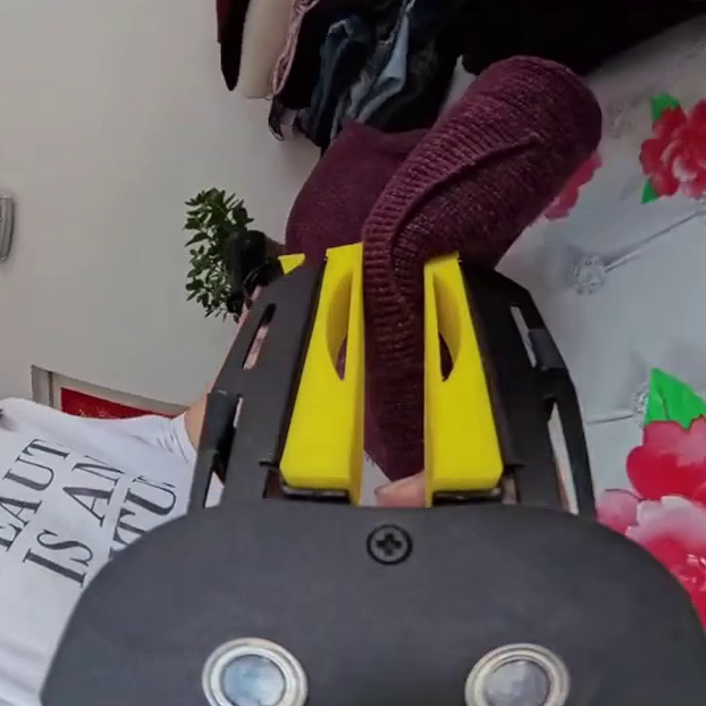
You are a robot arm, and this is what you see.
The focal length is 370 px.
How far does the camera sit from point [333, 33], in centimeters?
36.9

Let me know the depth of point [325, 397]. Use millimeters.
79

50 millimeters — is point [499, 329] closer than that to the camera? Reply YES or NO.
NO

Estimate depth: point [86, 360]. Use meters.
1.451

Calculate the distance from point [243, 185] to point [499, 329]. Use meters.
1.427

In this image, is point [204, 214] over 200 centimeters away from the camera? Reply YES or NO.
NO

